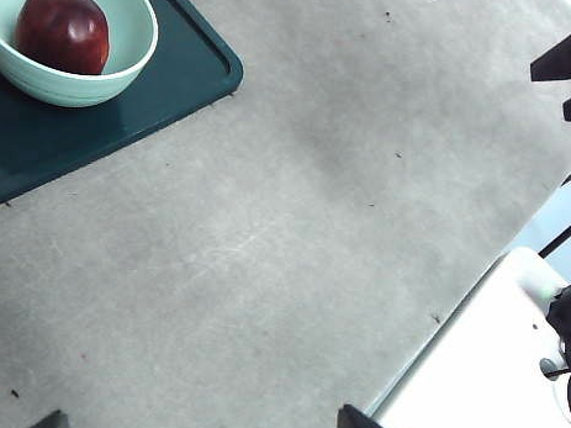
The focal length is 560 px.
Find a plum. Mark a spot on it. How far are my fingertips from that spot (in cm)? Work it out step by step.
Where the fingertips would meet: at (210, 423), depth: about 12.3 cm
Plum: at (62, 31), depth: about 35.4 cm
Ahead = object depth - fingertip depth = 35.4 - 12.3 = 23.1 cm
Right of the fingertips: about -9.1 cm
Down from the fingertips: about -19.2 cm
Straight-line distance = sqrt(ahead^2 + right^2 + down^2) = sqrt(23.1^2 + (-9.1)^2 + (-19.2)^2) = 31.4 cm
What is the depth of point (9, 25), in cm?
38.7
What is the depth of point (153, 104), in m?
0.427
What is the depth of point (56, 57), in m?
0.362
